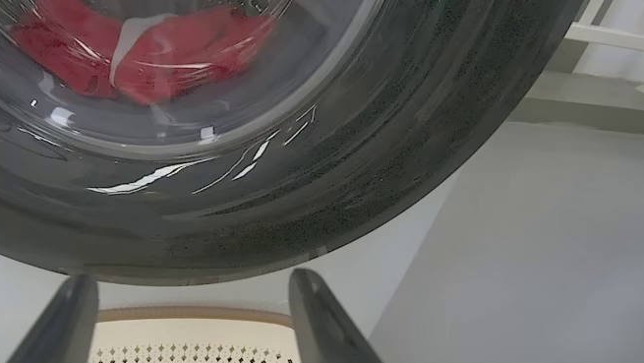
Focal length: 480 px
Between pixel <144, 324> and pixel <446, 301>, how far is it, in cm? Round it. 55 cm
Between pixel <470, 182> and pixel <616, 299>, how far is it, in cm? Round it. 37 cm
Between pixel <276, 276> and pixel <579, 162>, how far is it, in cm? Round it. 118 cm
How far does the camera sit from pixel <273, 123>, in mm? 391 mm
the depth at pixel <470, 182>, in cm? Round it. 122 cm
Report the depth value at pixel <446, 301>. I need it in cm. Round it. 84 cm
